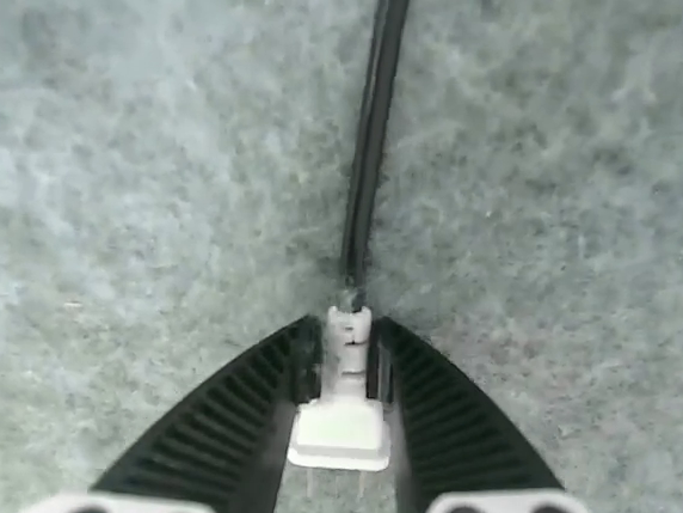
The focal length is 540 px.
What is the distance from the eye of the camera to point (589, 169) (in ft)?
0.345

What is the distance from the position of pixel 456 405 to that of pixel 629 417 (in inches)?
2.47

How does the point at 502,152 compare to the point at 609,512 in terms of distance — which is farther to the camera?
the point at 609,512

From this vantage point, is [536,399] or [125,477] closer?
[125,477]

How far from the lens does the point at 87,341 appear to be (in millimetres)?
131

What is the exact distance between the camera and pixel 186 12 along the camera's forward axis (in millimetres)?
96

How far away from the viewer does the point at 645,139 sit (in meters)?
0.102

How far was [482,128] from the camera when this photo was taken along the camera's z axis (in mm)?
103

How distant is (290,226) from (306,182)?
0.035 feet

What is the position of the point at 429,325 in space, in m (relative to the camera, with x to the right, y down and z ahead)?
(0.020, 0.016, 0.124)

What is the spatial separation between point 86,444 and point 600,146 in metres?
0.143

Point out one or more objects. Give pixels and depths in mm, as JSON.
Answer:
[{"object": "white two-prong plug", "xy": [339, 422], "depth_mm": 122}]

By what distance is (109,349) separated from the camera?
13.2 centimetres

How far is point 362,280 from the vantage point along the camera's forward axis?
0.117m

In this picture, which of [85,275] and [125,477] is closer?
[125,477]

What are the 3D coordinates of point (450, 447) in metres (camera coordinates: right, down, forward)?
(0.018, 0.031, 0.089)

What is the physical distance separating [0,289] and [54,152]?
0.125 ft

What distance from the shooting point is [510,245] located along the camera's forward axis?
114 mm
